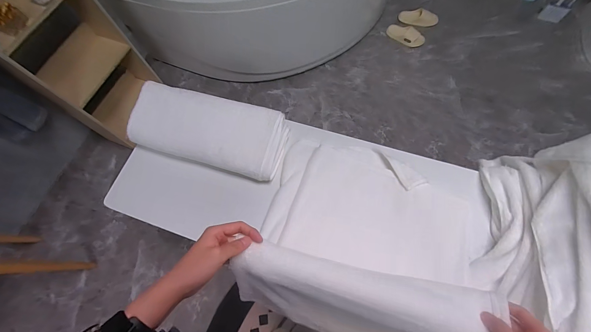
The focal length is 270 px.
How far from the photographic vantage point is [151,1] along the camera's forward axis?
1504 mm

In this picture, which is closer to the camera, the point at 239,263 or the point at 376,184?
the point at 239,263

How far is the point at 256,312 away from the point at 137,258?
682 mm

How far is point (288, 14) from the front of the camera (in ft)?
5.970

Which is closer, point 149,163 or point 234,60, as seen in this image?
point 149,163

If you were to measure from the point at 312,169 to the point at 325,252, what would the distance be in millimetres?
210

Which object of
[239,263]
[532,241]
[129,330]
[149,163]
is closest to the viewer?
[129,330]

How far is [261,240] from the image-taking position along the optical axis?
16.50 inches

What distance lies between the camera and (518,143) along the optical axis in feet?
5.044

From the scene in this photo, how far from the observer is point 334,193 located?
0.687m

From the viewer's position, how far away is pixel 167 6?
5.111 feet

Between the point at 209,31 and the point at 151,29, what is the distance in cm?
33.6

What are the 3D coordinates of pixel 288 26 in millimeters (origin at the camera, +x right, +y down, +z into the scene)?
(-48, -956, 1861)

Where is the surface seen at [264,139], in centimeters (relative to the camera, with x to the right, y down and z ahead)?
(-7.9, -6.7, 69.4)

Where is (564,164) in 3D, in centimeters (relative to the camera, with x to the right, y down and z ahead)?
(59.0, -0.3, 59.6)

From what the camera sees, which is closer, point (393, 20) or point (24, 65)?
point (24, 65)

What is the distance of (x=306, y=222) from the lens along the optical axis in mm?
670

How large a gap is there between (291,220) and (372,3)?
5.795ft

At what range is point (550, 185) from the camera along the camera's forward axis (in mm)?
617

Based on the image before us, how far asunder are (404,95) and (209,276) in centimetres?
161.3

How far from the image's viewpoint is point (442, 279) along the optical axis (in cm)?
59.9

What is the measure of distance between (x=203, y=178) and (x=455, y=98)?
1.577 meters

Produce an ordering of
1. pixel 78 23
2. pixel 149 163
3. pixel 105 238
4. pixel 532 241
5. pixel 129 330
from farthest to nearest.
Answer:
pixel 105 238
pixel 78 23
pixel 149 163
pixel 532 241
pixel 129 330
